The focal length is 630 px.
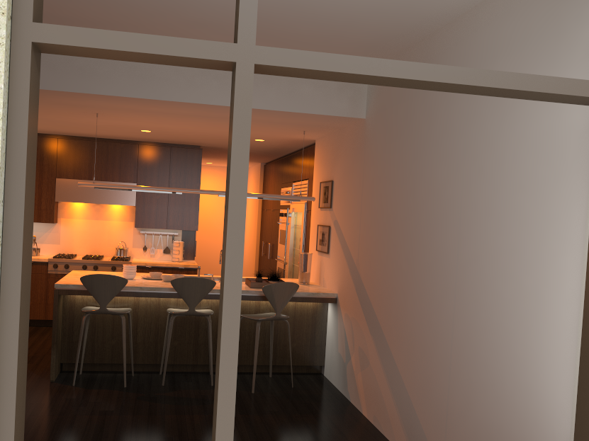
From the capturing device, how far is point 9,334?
6.74 feet

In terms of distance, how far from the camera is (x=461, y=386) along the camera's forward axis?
147 inches

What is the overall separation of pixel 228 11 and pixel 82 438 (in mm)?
3131

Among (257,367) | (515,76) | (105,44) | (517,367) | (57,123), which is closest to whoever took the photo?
(105,44)

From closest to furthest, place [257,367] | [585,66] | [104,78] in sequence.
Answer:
[585,66] < [104,78] < [257,367]

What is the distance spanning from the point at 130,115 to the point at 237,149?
4.53 m

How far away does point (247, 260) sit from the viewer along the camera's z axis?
12408mm

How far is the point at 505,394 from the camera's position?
3.27m

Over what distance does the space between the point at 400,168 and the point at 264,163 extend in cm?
671

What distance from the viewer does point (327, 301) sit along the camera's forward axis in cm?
629

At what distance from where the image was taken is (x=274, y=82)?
18.3ft

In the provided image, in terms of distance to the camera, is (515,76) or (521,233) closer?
(515,76)

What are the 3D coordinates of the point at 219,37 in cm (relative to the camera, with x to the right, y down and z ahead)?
(-58, -140, 484)

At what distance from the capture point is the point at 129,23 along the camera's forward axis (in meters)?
4.59

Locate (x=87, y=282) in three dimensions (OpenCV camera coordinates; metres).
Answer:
(-1.87, 0.56, 5.61)

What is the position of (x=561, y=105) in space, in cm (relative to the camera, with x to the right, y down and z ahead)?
(124, -53, 298)

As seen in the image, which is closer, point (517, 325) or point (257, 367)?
point (517, 325)

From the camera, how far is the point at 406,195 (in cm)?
472

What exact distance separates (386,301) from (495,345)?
163 centimetres

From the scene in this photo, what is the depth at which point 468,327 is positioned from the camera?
369cm

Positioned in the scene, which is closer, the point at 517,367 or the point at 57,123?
the point at 517,367

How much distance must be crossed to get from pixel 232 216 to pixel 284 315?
162 inches

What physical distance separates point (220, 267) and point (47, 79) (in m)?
8.00
